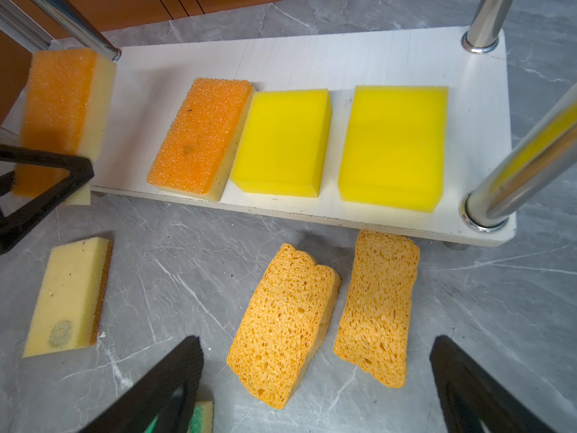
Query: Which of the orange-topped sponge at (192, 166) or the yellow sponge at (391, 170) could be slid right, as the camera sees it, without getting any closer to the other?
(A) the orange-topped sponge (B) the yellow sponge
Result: B
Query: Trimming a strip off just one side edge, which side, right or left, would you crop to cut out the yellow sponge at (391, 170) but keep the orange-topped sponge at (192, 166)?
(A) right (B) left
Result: A
